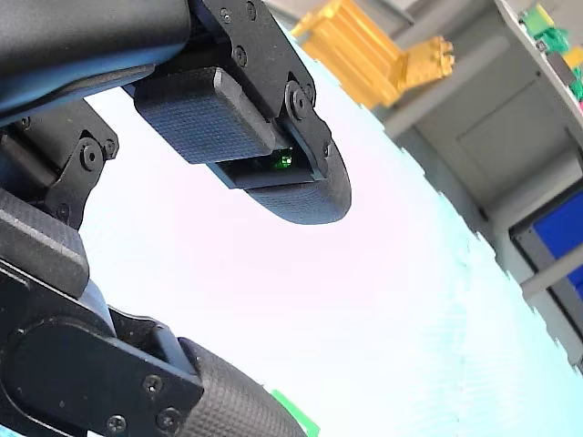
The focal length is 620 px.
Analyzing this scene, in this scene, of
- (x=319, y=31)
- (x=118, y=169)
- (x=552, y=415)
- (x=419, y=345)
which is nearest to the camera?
(x=118, y=169)

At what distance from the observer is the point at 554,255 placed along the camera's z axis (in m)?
2.544

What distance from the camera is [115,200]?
0.274m

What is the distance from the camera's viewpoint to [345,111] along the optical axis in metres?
0.517

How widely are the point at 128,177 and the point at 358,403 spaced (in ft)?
0.534

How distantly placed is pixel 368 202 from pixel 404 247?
42 millimetres

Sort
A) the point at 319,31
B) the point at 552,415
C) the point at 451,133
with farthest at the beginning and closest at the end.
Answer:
the point at 451,133, the point at 319,31, the point at 552,415

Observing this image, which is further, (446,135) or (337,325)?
(446,135)

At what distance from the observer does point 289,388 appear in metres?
0.286

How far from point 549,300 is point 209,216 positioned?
278.2 cm

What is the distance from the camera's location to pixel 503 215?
2.514 meters

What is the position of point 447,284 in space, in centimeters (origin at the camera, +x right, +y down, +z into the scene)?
(15.0, 3.0, 46.8)

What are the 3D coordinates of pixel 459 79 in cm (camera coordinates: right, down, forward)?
(54.7, -44.9, 154.0)

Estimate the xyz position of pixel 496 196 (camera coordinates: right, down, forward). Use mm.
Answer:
(1026, -214, 2474)

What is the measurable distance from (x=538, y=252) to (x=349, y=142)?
241.9cm

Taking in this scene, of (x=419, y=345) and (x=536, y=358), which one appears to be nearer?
(x=419, y=345)

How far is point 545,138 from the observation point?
2231mm

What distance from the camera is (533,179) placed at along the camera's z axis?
2.356m

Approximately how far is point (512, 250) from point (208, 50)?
271.2 cm

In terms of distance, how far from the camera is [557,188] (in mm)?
2331

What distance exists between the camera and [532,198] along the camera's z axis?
7.909 feet

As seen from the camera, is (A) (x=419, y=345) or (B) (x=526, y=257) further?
(B) (x=526, y=257)

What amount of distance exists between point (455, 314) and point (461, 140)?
2117mm
